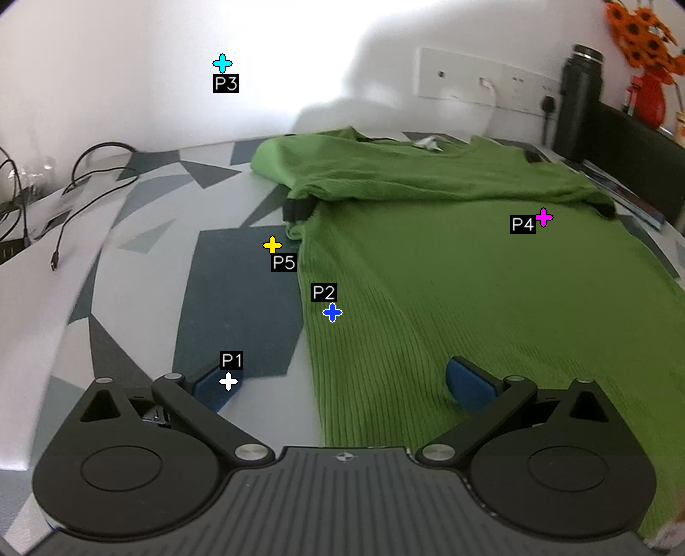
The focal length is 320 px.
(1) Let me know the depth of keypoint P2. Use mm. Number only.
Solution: 179
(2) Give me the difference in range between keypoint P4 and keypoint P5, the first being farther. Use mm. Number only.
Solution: 41
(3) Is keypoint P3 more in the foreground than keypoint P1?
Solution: no
